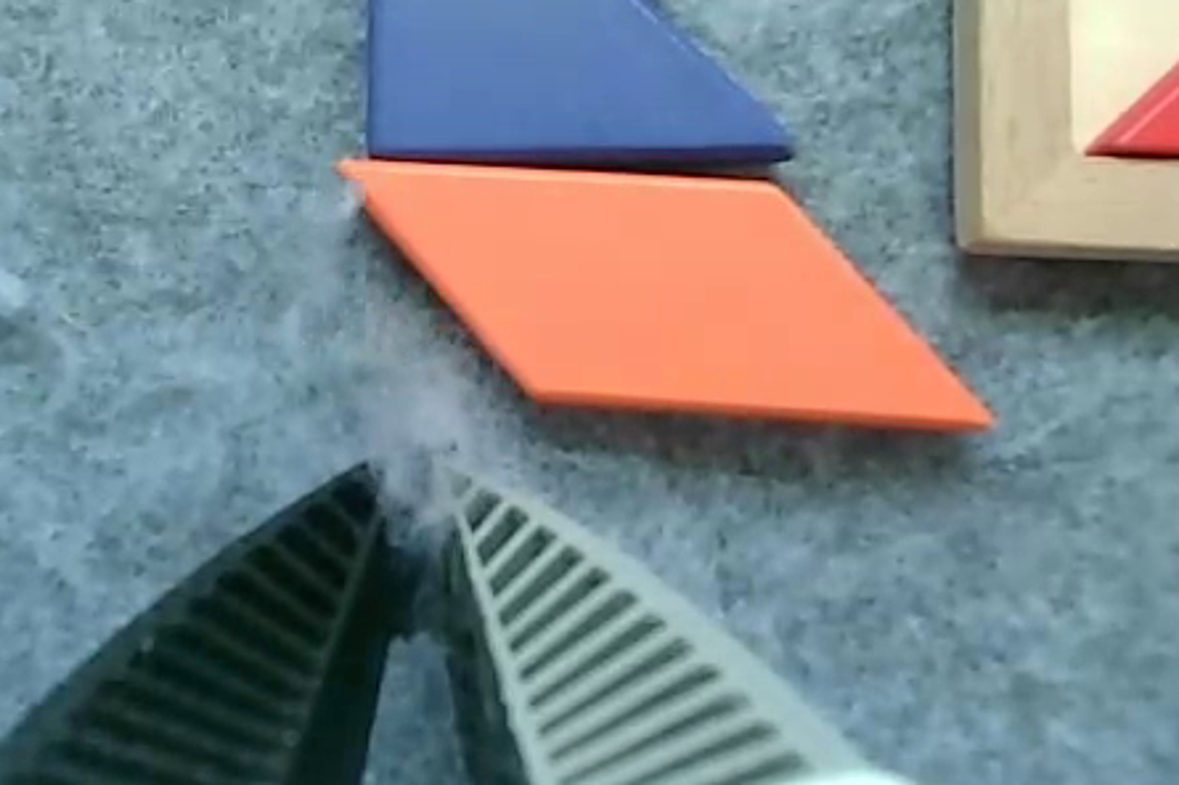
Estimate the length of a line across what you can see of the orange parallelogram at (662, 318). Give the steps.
True size: about 2.5 cm
Edge pixels: (656, 408), (673, 176)
Size in pixels = sqrt((673 - 656)^2 + (408 - 176)^2) = 233 px
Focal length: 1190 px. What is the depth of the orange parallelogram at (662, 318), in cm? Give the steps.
Depth = focal length * true size / size in pixels = 1190 * 2.5 / 233 = 12.8 cm
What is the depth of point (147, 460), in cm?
13.6
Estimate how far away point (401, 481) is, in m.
0.13
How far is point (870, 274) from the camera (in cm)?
13.4
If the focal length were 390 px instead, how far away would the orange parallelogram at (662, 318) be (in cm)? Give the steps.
Depth = focal length * true size / size in pixels = 390 * 2.5 / 233 = 4.2 cm
